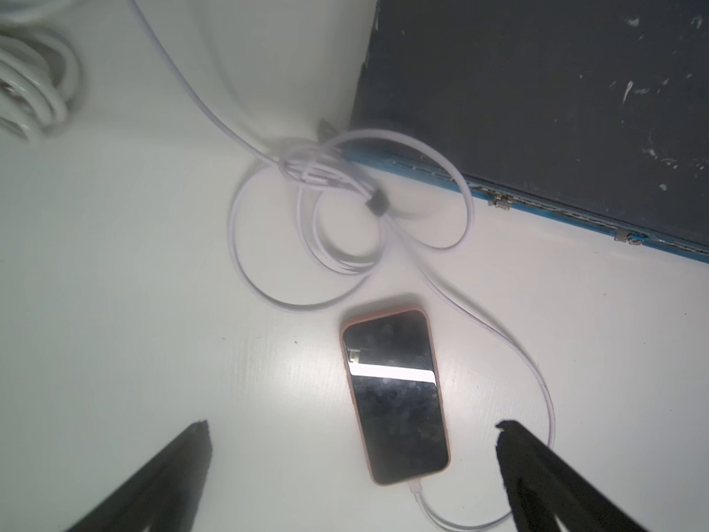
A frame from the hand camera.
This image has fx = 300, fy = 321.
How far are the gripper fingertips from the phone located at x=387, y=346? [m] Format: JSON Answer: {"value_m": 0.15}
